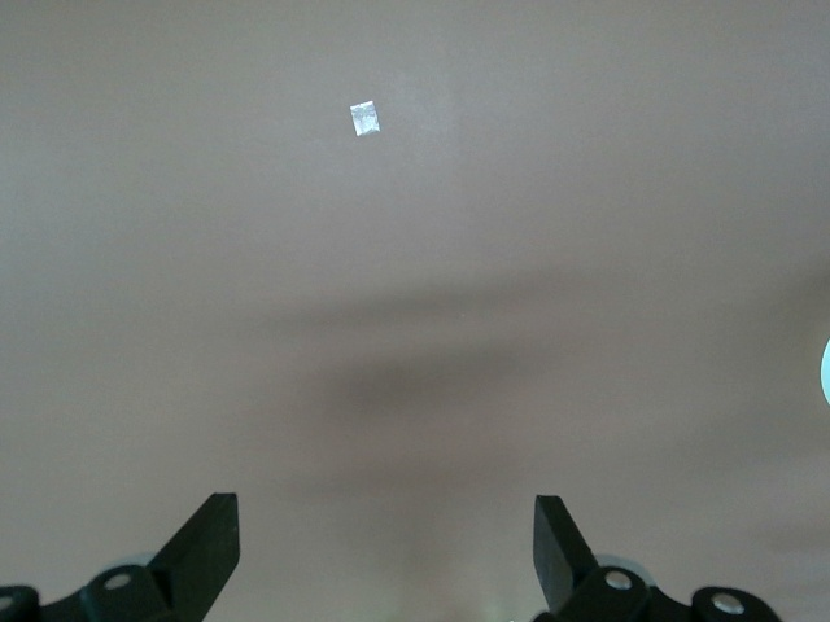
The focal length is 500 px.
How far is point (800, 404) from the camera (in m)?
0.58
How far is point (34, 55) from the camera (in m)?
0.48
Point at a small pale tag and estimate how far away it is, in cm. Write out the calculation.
Position in the image: (365, 119)
Edges: (361, 104), (369, 134)
Size in pixels = √((369 - 361)² + (134 - 104)²) = 31 px
Real size ≈ 3.0 cm
Depth = focal length × real size / size in pixels = 500 × 3.0 / 31 = 48.4 cm
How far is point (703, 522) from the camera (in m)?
0.62
